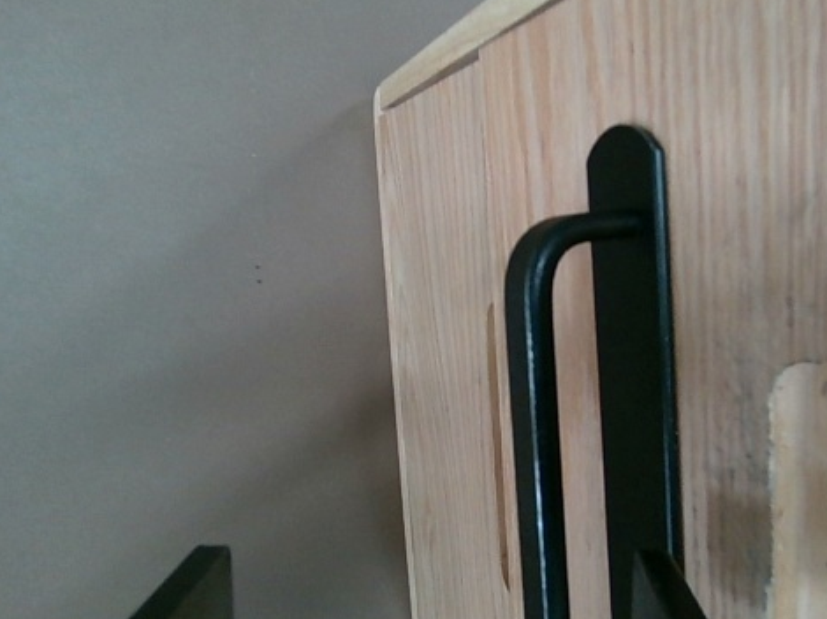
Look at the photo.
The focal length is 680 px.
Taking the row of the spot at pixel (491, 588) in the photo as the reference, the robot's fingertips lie above it.
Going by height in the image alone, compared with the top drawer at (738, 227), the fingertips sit lower.
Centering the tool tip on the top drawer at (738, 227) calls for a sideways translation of 6.2 cm right.
